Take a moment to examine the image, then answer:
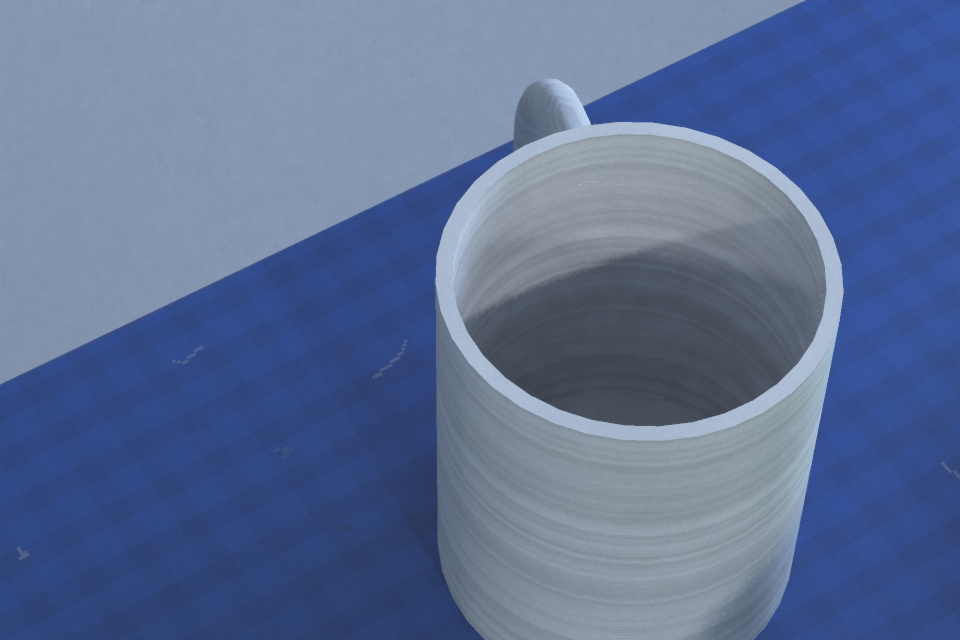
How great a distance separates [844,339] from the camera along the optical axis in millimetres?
556

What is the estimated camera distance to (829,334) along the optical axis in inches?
17.66

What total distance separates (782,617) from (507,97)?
115.4cm

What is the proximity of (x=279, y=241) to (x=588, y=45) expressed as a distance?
0.256 meters

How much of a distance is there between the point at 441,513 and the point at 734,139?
13.6 centimetres

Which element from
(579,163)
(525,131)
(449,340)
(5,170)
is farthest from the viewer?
(5,170)

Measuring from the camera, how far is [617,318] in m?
0.521

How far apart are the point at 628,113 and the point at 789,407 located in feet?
0.541

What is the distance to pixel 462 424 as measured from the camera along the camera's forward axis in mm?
462

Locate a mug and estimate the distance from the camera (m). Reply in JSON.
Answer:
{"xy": [627, 334], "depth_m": 0.525}

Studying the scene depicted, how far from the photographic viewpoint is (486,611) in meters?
0.500

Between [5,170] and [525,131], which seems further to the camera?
[5,170]

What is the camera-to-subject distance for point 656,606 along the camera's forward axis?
18.81 inches

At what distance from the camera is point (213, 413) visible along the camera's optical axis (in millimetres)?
542

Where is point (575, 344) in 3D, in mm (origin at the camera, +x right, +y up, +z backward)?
(20, -5, -526)

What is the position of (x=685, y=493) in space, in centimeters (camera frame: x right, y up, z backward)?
(3.6, -3.0, -44.9)

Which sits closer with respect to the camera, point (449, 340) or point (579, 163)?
point (449, 340)

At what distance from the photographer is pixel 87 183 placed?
5.254 ft
